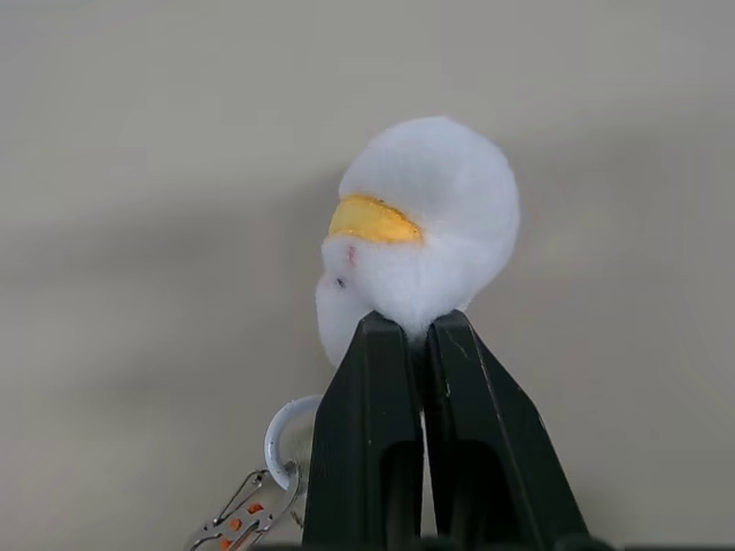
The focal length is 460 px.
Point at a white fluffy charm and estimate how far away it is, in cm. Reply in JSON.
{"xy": [431, 211], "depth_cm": 8.6}
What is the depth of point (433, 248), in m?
0.09
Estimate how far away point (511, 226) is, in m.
0.09
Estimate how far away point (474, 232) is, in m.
0.09
